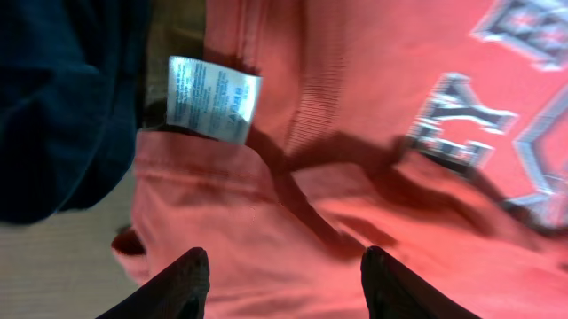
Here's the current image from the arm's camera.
Which is closer to the camera if you compare the point at (66, 80) and the point at (23, 248)? -> point at (66, 80)
How much extra distance from the camera does the point at (47, 301) have compared with the point at (283, 22) in cm? -> 6.3
Give the depth of the point at (173, 253) relative to the camera. I need it in cm. -> 12.9
Estimate the distance between the camera and the point at (448, 215). I need it in cm. -> 14.0
Has the point at (165, 97) got more than 18 cm of space between it and the camera? Reply YES or NO. -> NO.
